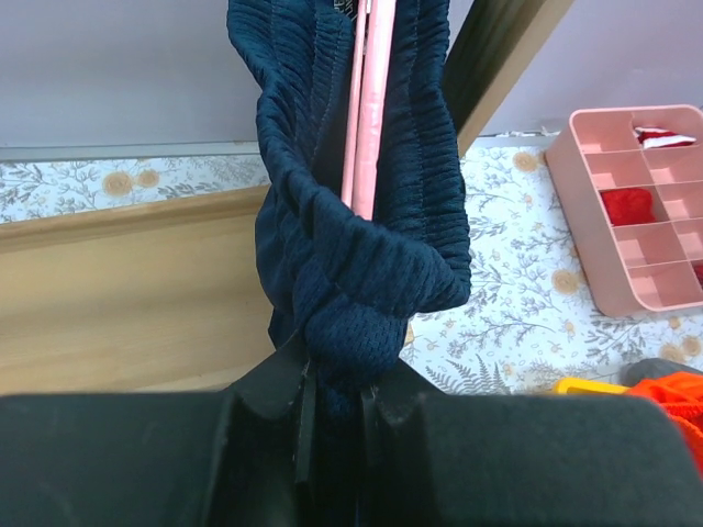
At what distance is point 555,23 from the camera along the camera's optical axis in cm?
19.4

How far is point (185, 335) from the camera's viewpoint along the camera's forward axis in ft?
1.74

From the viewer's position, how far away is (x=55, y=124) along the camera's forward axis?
570 mm

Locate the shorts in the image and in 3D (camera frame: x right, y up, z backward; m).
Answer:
[352,220], at (0.002, 0.011, -0.101)

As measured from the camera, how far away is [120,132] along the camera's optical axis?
0.60 meters

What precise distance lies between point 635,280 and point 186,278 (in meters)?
0.64

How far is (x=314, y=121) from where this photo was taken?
151 mm

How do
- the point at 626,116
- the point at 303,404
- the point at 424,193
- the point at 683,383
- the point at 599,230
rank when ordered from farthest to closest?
the point at 626,116 > the point at 599,230 > the point at 683,383 > the point at 424,193 > the point at 303,404

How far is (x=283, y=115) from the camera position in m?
0.14

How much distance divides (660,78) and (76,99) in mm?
828

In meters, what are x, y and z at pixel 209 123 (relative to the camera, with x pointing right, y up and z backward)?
(-0.189, 0.204, -0.608)

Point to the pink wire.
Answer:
(366,110)

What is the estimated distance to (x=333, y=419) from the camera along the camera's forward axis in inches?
3.84

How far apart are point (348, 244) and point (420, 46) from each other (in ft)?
0.33

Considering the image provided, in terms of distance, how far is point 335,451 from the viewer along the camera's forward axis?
9.8 centimetres

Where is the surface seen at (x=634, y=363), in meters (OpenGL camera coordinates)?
(0.404, -0.134, -0.591)

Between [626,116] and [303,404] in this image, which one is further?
[626,116]

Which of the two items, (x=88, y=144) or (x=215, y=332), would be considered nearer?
(x=215, y=332)

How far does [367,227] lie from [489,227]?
1.918ft
